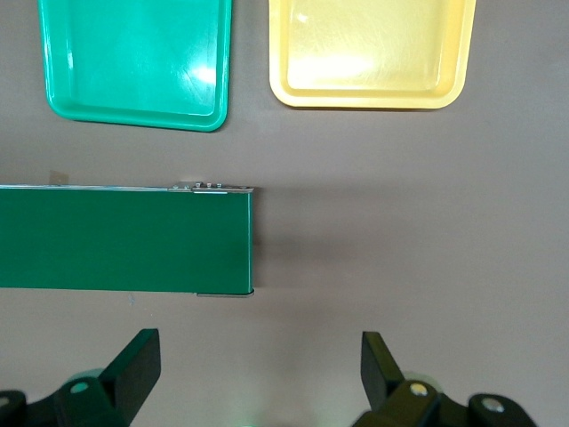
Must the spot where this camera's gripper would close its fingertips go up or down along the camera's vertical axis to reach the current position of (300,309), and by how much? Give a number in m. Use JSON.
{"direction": "down", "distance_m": 0.099}

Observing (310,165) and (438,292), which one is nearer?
(310,165)

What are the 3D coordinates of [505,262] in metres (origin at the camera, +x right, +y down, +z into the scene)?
(0.357, 0.078, 0.557)

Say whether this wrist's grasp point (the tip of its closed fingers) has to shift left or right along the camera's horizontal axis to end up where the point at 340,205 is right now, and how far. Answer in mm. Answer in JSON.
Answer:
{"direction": "right", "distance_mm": 95}

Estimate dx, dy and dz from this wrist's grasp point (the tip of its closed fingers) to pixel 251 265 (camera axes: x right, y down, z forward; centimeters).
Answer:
(-4.1, 1.3, 33.4)

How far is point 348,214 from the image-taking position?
0.539 metres

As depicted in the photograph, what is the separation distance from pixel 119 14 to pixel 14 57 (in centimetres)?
16.6

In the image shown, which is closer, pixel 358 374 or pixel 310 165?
pixel 310 165

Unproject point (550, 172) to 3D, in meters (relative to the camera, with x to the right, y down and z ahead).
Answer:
(0.403, -0.065, 0.519)

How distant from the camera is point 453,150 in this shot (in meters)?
0.513

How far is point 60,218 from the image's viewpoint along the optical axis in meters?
0.472

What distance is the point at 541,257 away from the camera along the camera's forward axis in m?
0.554

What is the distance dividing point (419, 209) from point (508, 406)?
0.470 m

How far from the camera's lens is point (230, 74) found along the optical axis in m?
0.489

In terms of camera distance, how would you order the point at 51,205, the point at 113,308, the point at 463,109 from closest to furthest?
the point at 51,205
the point at 463,109
the point at 113,308

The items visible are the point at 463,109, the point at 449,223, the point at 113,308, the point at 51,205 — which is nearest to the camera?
the point at 51,205

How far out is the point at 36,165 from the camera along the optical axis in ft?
1.721

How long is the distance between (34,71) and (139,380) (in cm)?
54.6

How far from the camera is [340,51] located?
479mm

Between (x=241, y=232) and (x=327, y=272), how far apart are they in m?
0.170

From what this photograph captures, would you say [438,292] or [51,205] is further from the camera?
[438,292]

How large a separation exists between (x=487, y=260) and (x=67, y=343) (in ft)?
2.413

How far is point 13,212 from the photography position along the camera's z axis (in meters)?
0.471

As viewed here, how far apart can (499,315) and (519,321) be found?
3.9cm

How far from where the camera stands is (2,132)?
513 mm

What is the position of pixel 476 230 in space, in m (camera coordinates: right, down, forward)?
(0.301, 0.025, 0.544)

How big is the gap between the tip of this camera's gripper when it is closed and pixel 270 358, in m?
0.485
